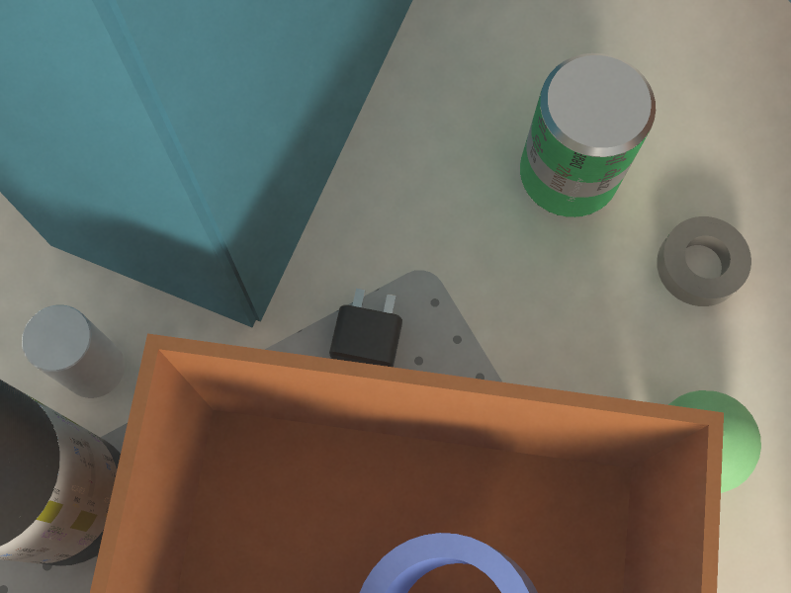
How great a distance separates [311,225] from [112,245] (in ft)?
0.489

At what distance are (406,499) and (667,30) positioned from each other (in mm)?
416

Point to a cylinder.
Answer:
(72, 351)

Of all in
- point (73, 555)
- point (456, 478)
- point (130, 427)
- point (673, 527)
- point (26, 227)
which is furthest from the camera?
point (26, 227)

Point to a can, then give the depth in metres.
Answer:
[585,133], 0.617 metres

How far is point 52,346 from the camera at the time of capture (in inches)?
23.70

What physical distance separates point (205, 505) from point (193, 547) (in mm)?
27

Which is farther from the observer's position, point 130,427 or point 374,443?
point 374,443

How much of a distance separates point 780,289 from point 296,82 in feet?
1.252

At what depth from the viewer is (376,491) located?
653mm

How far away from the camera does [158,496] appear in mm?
551

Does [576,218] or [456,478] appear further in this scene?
[576,218]

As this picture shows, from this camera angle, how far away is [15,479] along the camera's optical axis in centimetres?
45.1

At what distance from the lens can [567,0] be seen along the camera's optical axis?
77.3 cm

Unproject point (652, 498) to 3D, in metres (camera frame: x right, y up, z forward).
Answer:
(0.155, -0.122, 0.593)

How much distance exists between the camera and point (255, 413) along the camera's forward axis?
65.9 cm

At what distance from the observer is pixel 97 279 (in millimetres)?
701

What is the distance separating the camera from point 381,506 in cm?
65.0

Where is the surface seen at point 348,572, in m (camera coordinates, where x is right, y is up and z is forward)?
(-0.031, -0.179, 0.637)
